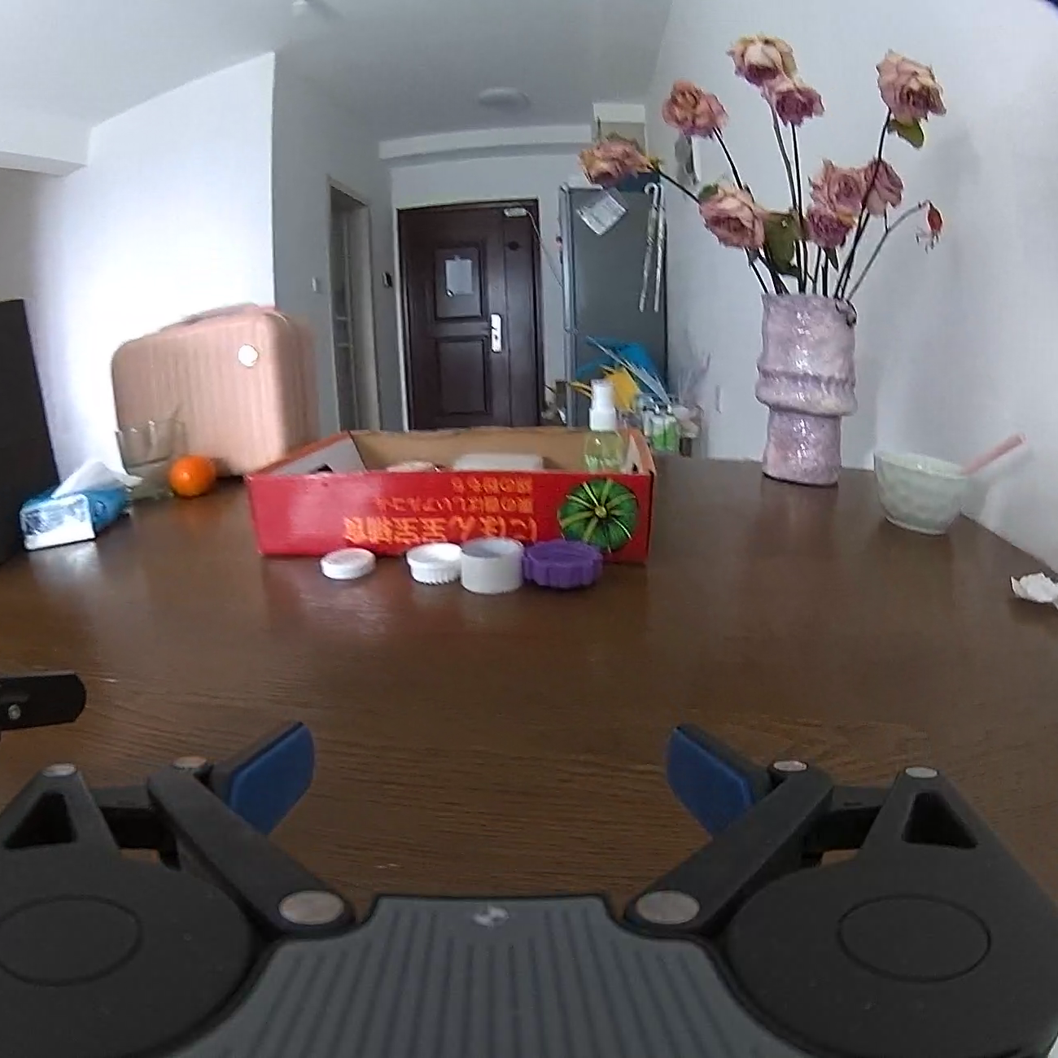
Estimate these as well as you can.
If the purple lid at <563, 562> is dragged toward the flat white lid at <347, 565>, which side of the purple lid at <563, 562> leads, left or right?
Left

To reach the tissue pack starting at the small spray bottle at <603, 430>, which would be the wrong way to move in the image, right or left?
Right

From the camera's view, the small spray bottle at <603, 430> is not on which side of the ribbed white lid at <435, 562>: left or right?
Left

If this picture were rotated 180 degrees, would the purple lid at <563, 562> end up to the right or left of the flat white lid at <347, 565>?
Left

